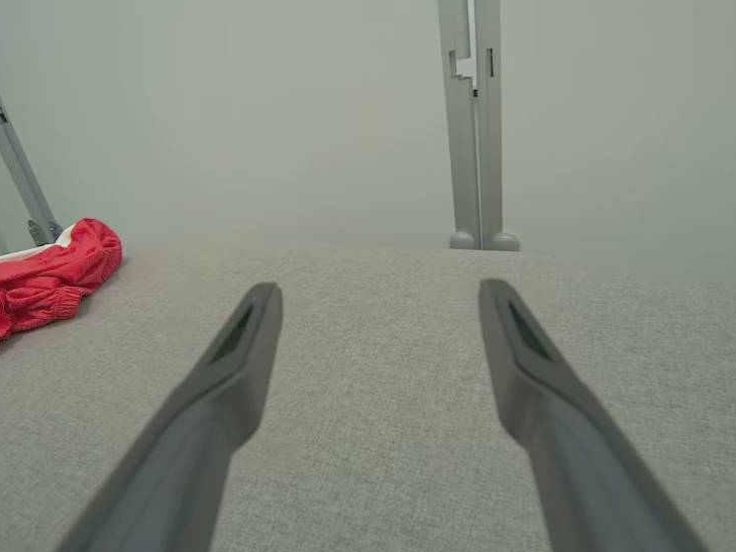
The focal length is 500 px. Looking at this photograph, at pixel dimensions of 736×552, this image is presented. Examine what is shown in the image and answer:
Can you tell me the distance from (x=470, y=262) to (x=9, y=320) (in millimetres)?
398

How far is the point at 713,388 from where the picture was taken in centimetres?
26.2

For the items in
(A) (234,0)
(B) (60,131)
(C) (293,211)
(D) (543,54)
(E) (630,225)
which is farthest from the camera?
(B) (60,131)

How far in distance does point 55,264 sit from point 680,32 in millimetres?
696

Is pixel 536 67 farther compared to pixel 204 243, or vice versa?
pixel 536 67

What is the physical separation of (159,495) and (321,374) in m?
0.256

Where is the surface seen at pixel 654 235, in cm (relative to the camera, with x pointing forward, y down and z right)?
(65.9, -5.3, 37.8)

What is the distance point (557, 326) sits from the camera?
0.324 meters

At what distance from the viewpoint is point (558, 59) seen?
600 millimetres

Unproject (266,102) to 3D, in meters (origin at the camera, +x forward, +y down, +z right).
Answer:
(0.791, -0.280, -0.164)

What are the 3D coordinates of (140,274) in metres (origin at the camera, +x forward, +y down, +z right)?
(0.504, -0.001, -0.231)

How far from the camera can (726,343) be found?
0.290 m

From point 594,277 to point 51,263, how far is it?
0.477m

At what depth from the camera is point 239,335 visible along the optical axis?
94mm

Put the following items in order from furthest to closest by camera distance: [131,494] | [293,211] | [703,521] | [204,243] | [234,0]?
[293,211] → [234,0] → [204,243] → [703,521] → [131,494]

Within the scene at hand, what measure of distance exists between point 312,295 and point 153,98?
671 millimetres

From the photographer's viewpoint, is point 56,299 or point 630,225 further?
point 630,225

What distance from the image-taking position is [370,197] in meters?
0.804

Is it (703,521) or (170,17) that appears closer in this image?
(703,521)

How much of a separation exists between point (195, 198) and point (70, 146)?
0.327 meters

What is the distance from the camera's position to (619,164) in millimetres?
632

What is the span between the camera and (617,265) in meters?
0.392

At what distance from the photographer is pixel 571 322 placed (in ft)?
1.070
